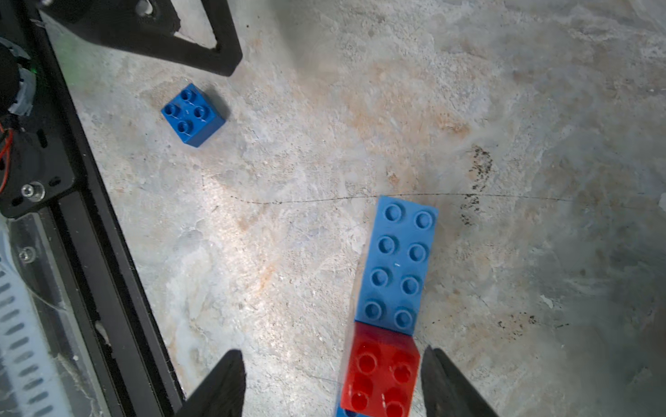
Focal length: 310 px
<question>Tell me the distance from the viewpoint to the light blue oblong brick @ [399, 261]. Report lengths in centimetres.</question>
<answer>16.3 centimetres.</answer>
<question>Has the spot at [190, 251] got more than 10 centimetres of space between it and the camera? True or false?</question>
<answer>True.</answer>
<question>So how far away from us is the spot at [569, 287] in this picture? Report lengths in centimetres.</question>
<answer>23.7 centimetres.</answer>
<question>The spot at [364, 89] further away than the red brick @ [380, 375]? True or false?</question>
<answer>True.</answer>
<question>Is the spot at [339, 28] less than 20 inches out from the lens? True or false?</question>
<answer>True.</answer>
